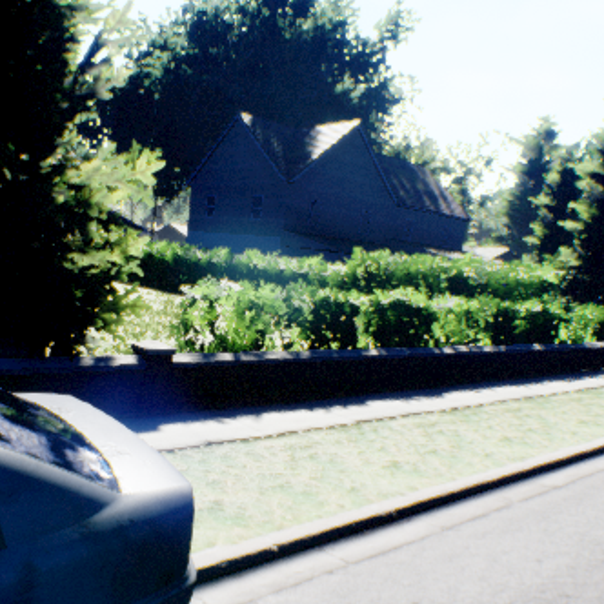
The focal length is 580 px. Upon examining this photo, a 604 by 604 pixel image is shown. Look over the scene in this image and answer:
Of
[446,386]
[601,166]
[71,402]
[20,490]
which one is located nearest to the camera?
[20,490]

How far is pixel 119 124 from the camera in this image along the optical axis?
176 ft

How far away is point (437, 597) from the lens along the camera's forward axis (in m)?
4.32

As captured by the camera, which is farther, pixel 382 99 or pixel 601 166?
pixel 382 99

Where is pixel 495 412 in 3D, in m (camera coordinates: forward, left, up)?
(10.53, -3.26, -1.94)

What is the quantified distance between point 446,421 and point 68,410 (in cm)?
707

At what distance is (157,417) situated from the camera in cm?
731

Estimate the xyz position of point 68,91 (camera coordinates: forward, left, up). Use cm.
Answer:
(698, 288, 255)

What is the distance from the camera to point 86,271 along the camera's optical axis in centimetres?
728

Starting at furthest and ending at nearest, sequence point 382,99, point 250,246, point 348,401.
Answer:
point 382,99
point 250,246
point 348,401

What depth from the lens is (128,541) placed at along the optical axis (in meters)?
2.43

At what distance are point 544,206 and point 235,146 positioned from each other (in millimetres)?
37666

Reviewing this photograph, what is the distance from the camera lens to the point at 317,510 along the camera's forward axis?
5237 mm

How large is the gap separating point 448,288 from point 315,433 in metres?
13.7

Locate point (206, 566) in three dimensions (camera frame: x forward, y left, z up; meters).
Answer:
(3.97, 0.69, -1.90)

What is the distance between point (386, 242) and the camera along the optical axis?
4324cm

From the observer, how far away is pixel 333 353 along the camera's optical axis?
1007cm

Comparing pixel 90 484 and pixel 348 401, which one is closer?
pixel 90 484

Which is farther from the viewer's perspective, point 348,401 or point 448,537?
point 348,401

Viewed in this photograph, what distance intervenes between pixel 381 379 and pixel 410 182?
3949 centimetres

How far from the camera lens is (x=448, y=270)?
2049 centimetres

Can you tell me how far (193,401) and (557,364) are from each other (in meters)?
11.8

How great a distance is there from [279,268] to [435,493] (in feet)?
64.9
